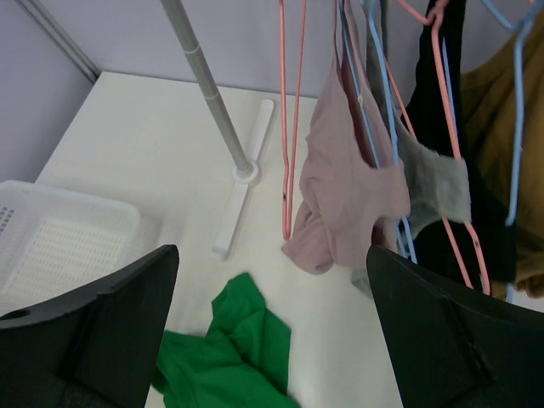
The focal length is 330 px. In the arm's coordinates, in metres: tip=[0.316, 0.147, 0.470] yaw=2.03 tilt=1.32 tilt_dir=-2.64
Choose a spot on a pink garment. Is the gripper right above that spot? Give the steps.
Pink garment: at (350, 197)
Going straight down, the gripper lands at: (320, 334)
Error right in the image ~ 0.057 m
Error up in the image ~ 0.146 m
Image right, in the arm's axes = (cos(yaw), sin(yaw)) = (cos(2.03), sin(2.03)) = (-0.443, 0.896)
Image up, in the arm's axes = (-sin(yaw), cos(yaw)) = (-0.896, -0.443)
Move = error right * image right + error up * image up = 0.057 * (-0.443, 0.896) + 0.146 * (-0.896, -0.443) = (-0.156, -0.014) m
Target = tip + move = (0.316, 0.147) + (-0.156, -0.014) = (0.160, 0.133) m
Length of the move = sqrt((-0.156)**2 + (-0.014)**2) = 0.157 m
Lined up (within 0.02 m)? 0.157 >= 0.02, so no
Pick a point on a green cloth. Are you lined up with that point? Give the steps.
Green cloth: at (236, 365)
Going straight down, the gripper lands at: (320, 334)
Error right in the image ~ -0.128 m
Error up in the image ~ -0.048 m
Image right, in the arm's axes = (cos(yaw), sin(yaw)) = (cos(2.03), sin(2.03)) = (-0.443, 0.896)
Image up, in the arm's axes = (-sin(yaw), cos(yaw)) = (-0.896, -0.443)
Move = error right * image right + error up * image up = -0.128 * (-0.443, 0.896) + (-0.048) * (-0.896, -0.443) = (0.100, -0.093) m
Target = tip + move = (0.316, 0.147) + (0.100, -0.093) = (0.416, 0.054) m
Length of the move = sqrt(0.100**2 + (-0.093)**2) = 0.137 m
Lined up (within 0.02 m)? 0.137 >= 0.02, so no
